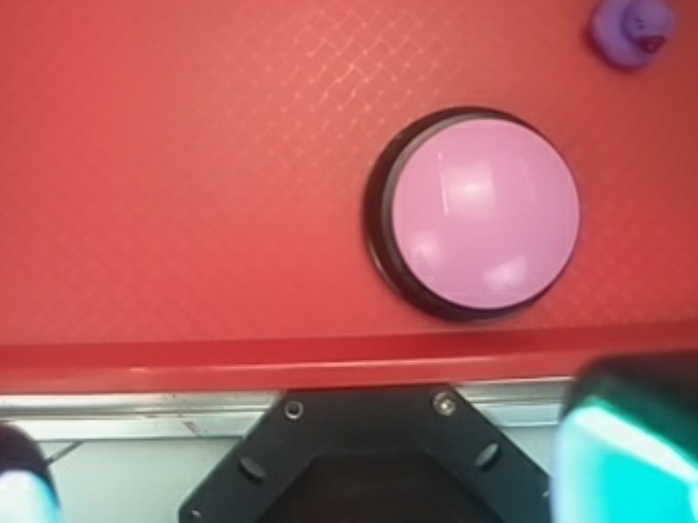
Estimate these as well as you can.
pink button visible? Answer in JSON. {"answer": true}
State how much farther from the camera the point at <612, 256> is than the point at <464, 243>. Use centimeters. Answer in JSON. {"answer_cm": 3.9}
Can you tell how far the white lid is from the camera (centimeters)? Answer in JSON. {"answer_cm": null}
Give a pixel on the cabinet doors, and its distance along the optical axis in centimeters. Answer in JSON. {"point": null, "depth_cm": null}
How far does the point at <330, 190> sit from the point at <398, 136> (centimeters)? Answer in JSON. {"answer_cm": 3.6}
